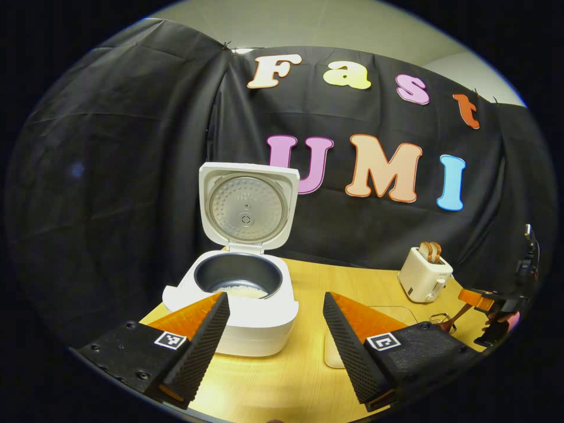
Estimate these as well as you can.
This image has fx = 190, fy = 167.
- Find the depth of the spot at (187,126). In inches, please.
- 25.7 inches.
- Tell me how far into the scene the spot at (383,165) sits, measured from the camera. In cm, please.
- 66.1 centimetres.
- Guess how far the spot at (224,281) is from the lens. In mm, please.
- 446 millimetres.
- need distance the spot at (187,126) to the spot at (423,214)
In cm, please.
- 111.1 centimetres.
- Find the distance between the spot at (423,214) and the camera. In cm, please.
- 65.6 centimetres.
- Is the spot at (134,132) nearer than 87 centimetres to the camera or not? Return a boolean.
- True
